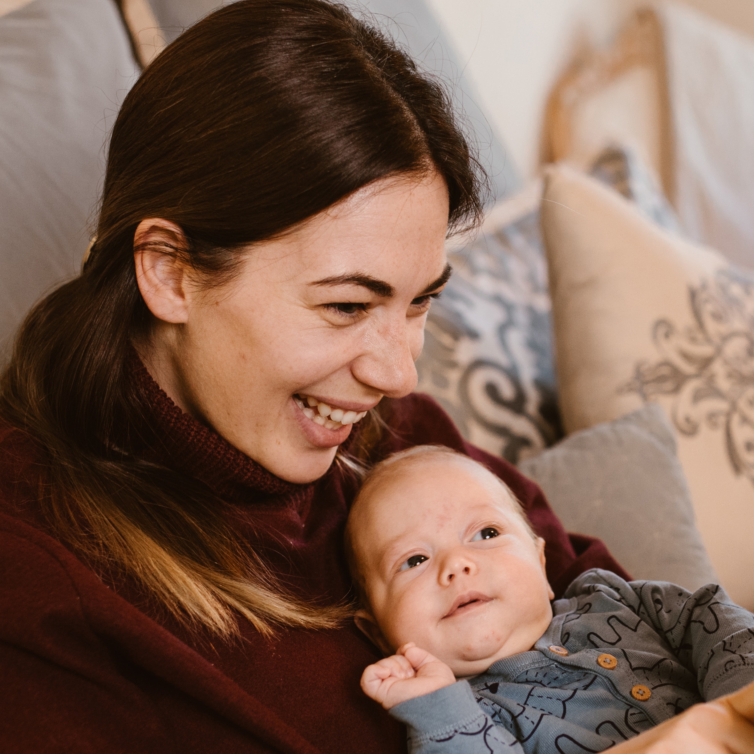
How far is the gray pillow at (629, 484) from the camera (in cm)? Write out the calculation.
Edges: (625, 414), (695, 589)
Real size ≈ 18.5 cm
Apparent size = √((695 - 625)² + (589 - 414)²) = 188 px
Focal length ≈ 1350 px
Depth = focal length × real size / apparent size = 1350 × 18.5 / 188 = 132.8 cm
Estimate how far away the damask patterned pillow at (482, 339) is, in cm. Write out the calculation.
Edges: (495, 204), (518, 461)
Real size ≈ 28.6 cm
Apparent size = √((518 - 495)² + (461 - 204)²) = 258 px
Depth = focal length × real size / apparent size = 1350 × 28.6 / 258 = 149.7 cm
